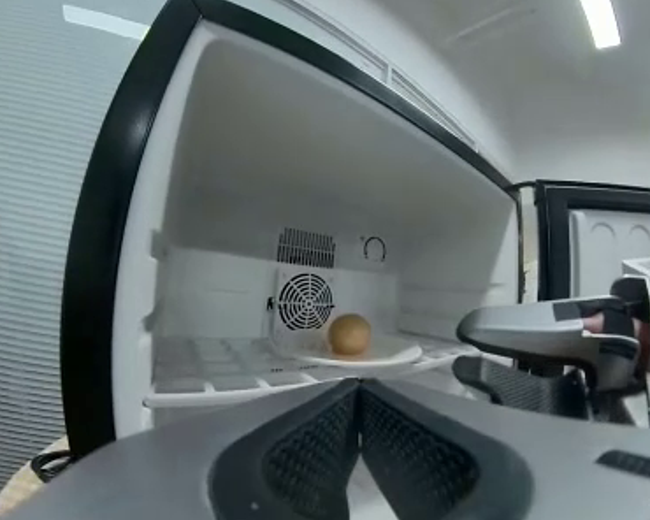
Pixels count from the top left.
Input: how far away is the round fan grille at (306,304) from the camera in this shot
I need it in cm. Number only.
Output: 35.4
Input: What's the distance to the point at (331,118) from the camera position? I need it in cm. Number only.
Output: 17.4
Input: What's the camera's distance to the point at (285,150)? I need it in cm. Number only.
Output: 21.3
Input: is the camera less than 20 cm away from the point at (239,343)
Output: no
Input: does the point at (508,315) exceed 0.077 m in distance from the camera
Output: yes
